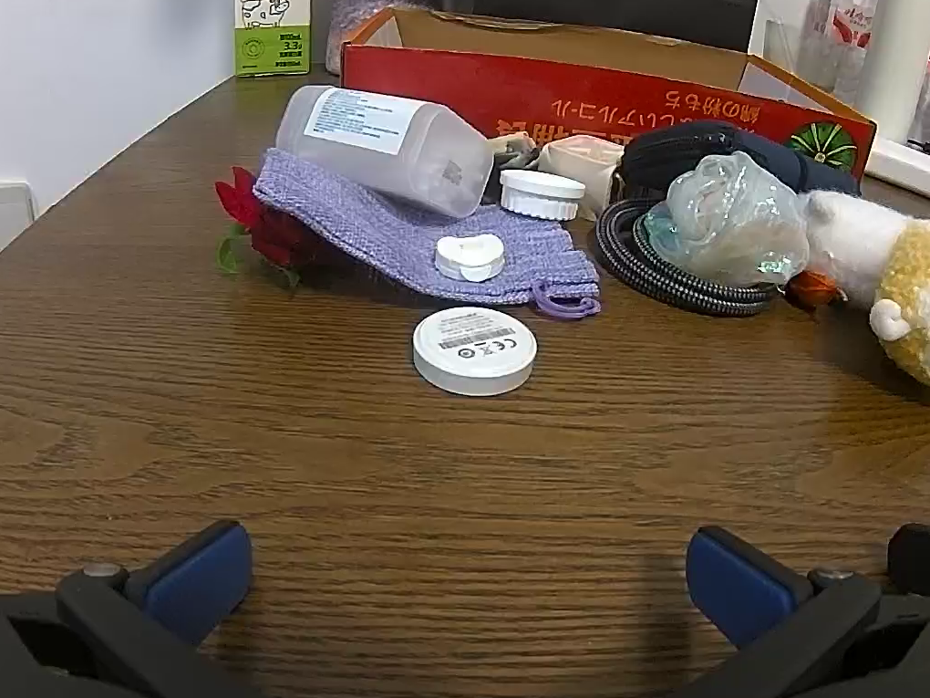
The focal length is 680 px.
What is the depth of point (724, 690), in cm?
6.5
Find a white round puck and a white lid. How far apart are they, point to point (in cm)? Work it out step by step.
White round puck: at (474, 349), depth ≈ 22.1 cm
White lid: at (544, 189), depth ≈ 30.5 cm
Gap across the image ≈ 8.2 cm
Depth gap = 30.5 - 22.1 = 8.4 cm
Straight-line distance = sqrt(gap across the image^2 + depth gap^2) = sqrt(8.2^2 + 8.4^2) = 11.7 cm
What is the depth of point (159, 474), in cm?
17.7
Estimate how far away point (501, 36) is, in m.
0.539
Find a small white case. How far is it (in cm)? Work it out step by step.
Pixel: (470, 256)
Edges: (434, 261), (504, 257)
Size in the image = sqrt((504 - 434)^2 + (261 - 257)^2) = 70 px
Actual size ≈ 2.8 cm
Depth = focal length * actual size / size in the image = 680 * 2.8 / 70 = 27.2 cm
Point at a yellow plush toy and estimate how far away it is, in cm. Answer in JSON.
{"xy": [925, 293], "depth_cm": 21.2}
